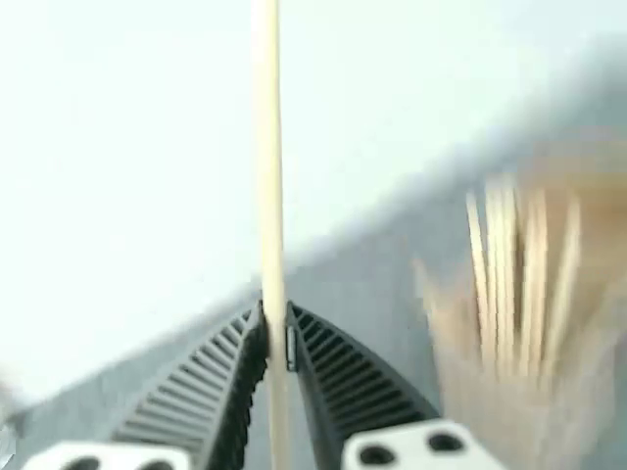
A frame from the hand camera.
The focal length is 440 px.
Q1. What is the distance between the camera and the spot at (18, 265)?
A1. 0.459 meters

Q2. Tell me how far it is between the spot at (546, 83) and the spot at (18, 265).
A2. 0.642 meters

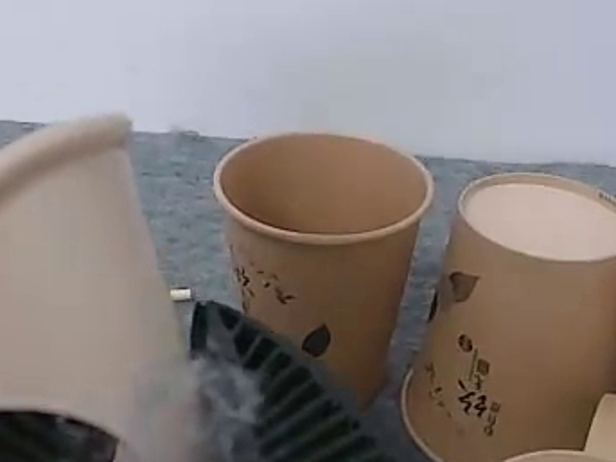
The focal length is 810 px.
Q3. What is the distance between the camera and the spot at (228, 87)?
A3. 0.480 meters

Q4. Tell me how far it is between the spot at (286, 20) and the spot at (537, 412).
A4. 0.271 meters

